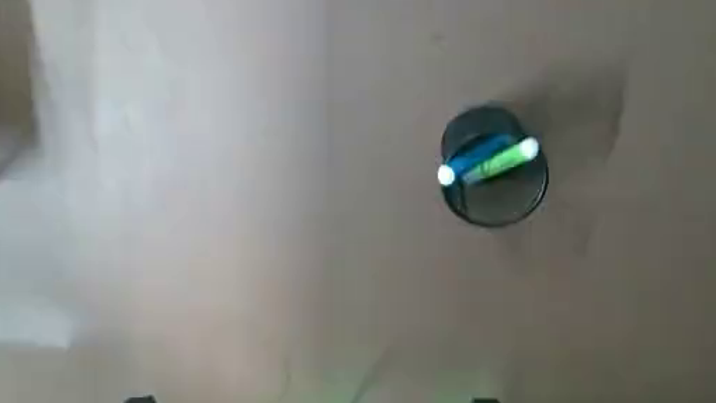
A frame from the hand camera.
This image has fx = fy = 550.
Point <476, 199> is 4cm above the tabletop.
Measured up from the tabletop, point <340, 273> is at 0cm.
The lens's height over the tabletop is 54cm.
